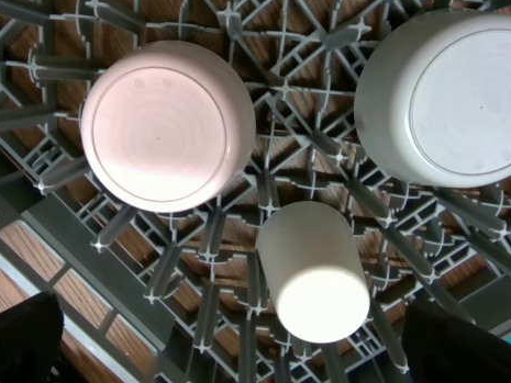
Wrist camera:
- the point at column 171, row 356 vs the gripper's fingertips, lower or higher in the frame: lower
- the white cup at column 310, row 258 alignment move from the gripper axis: 4.7 cm right, 6.2 cm down
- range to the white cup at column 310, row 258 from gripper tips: 13.0 cm
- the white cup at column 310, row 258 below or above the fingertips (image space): above
